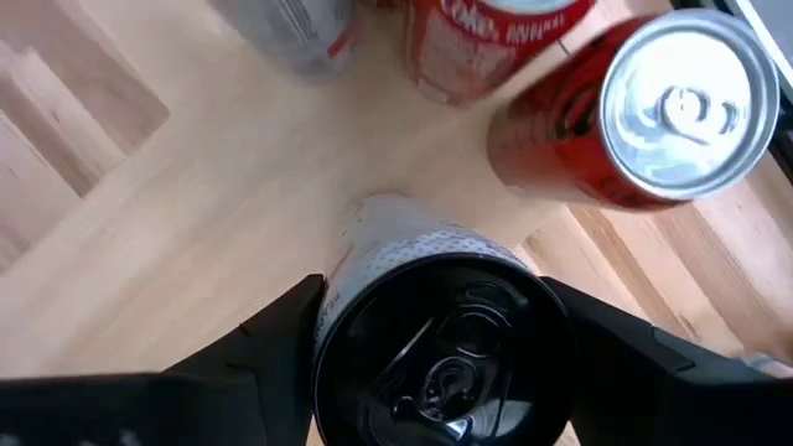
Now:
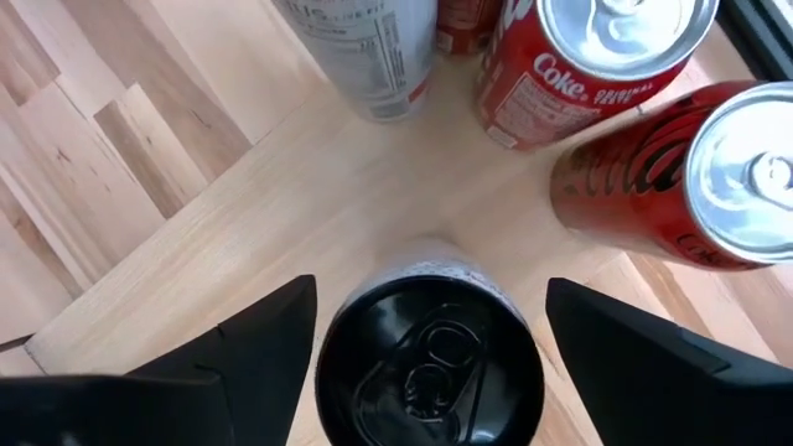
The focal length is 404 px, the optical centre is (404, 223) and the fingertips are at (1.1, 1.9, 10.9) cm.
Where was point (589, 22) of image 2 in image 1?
out of view
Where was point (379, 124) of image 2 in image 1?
[306, 84]
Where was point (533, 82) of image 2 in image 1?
[443, 21]
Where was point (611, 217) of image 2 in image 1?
[541, 168]
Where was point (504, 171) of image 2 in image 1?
[441, 127]
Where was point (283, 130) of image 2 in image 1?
[203, 94]
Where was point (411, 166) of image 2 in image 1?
[344, 127]
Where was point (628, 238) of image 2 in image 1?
[559, 188]
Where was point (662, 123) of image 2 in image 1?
[580, 62]
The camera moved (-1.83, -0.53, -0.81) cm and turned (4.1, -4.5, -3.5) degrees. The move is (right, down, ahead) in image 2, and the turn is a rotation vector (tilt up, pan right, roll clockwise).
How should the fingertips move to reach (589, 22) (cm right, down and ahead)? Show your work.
Same point in image 1: out of view, so can't triangulate
Estimated depth ~ 12.4 cm
Right of the camera = (x - centre x) * depth / focal length = (589 - 404) * 12.4 / 404 = 5.7 cm
Down from the camera = (y - centre y) * depth / focal length = (22 - 223) * 12.4 / 404 = -6.2 cm
Offset = (right, down, depth) - fingertips = (5.7, -6.2, 12.4) - (1.1, 1.9, 10.9) = (4.6, -8.1, 1.5) cm
Would closing now pinch that exact spot? no
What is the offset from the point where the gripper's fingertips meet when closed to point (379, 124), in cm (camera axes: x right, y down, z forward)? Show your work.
Same point in image 1: (306, 84)
Lens distortion: small
Corrected for the turn = (306, 84) rotated by (-4.1, 4.5, 3.5) degrees = (348, 113)
Shift in x = 348 - 379 = -31 px
Pixels from centre = 348 - 404 = -56 px
Depth = (focal length * move right - pixels from centre * move ahead) / shift = (404 * (-1.83) - (-56) * (-0.81)) / (-31) = (-739.32 - 45.36) / (-31) = -784.68 / (-31) = 25.3 cm
Right of the camera = (x - centre x) * depth / focal length = (379 - 404) * 25.3 / 404 = -1.6 cm
Down from the camera = (y - centre y) * depth / focal length = (124 - 223) * 25.3 / 404 = -6.2 cm
Offset = (right, down, depth) - fingertips = (-1.6, -6.2, 25.3) - (1.1, 1.9, 10.9) = (-2.7, -8.1, 14.4) cm
Would closing now pinch that exact spot? no
